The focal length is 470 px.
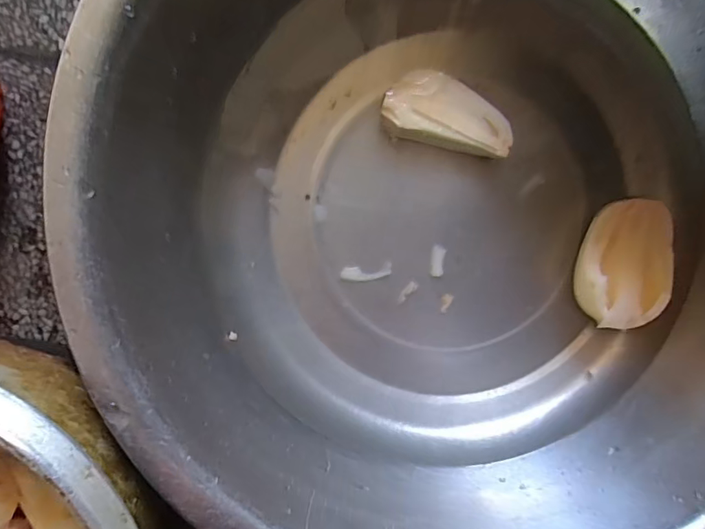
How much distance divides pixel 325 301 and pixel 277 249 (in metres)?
0.05

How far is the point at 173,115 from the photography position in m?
0.27

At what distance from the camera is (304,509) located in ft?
0.87

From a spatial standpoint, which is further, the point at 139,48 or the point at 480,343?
the point at 480,343

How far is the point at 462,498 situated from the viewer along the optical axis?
31.3 cm

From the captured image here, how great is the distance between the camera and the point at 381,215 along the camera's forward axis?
0.34m

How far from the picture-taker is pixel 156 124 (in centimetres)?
25.6

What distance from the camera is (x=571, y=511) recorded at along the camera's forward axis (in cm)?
29.5

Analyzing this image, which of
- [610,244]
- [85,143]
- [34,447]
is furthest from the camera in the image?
[610,244]

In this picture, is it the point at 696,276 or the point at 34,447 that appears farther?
the point at 696,276

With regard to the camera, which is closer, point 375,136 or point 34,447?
point 34,447

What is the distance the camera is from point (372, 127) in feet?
1.09

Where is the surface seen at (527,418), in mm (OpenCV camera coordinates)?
(130, 114, 348)

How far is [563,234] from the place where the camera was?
34.6 cm

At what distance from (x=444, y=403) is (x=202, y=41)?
289 millimetres

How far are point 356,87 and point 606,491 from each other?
312mm

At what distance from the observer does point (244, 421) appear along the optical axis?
11.30 inches

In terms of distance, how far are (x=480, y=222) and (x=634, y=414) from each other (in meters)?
0.17

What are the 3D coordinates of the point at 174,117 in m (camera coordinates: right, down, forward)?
(-0.101, -0.083, 0.266)

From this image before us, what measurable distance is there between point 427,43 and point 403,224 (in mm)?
127

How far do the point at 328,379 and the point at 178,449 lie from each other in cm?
12.3

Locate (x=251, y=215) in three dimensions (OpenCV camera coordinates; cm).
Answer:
(-7.1, -3.4, 32.7)

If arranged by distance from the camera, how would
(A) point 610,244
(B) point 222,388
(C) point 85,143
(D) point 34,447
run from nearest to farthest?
(D) point 34,447, (C) point 85,143, (B) point 222,388, (A) point 610,244
